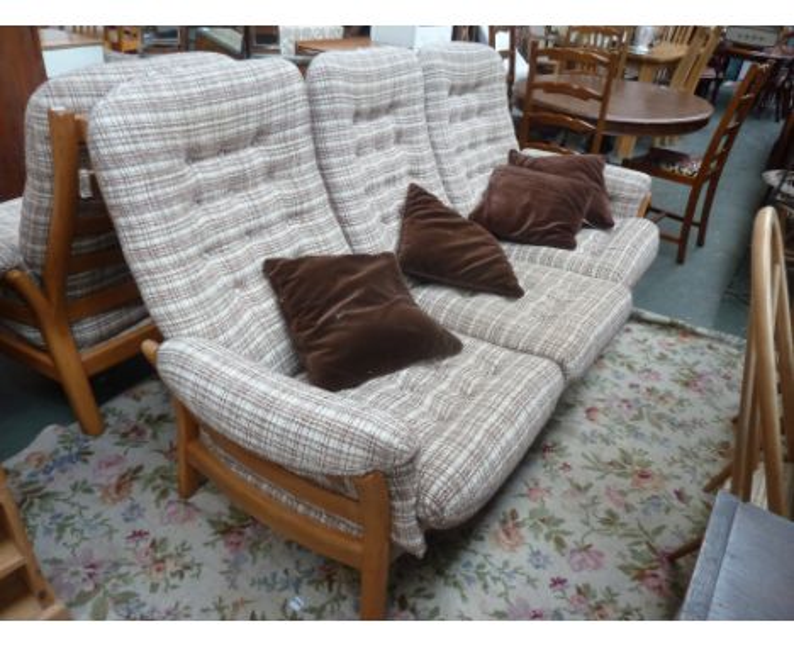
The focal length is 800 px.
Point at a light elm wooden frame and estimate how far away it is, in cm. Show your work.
Pixel: (299, 487)
Endpoints: (143, 351), (387, 562)
Apparent size = √((387 − 143)² + (562 − 351)²) = 323 px
True size ≈ 54.9 cm
Depth = focal length × true size ÷ apparent size = 800 × 54.9 ÷ 323 = 136.0 cm
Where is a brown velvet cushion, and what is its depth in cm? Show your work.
Pixel: (353, 318)
Endpoints: (265, 273), (452, 355)
Apparent size = √((452 − 265)² + (355 − 273)²) = 204 px
True size ≈ 39.9 cm
Depth = focal length × true size ÷ apparent size = 800 × 39.9 ÷ 204 = 156.5 cm
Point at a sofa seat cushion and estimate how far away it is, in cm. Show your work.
Pixel: (538, 314)
Endpoints: (416, 301), (625, 321)
Apparent size = √((625 − 416)² + (321 − 301)²) = 210 px
True size ≈ 47.3 cm
Depth = focal length × true size ÷ apparent size = 800 × 47.3 ÷ 210 = 180.2 cm
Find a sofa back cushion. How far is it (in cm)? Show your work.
Pixel: (214, 195)
Endpoints: (190, 73), (245, 355)
Apparent size = √((245 − 190)² + (355 − 73)²) = 287 px
True size ≈ 53.4 cm
Depth = focal length × true size ÷ apparent size = 800 × 53.4 ÷ 287 = 148.9 cm
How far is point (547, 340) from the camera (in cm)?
171.4
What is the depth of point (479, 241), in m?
1.92
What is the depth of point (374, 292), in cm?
161.0
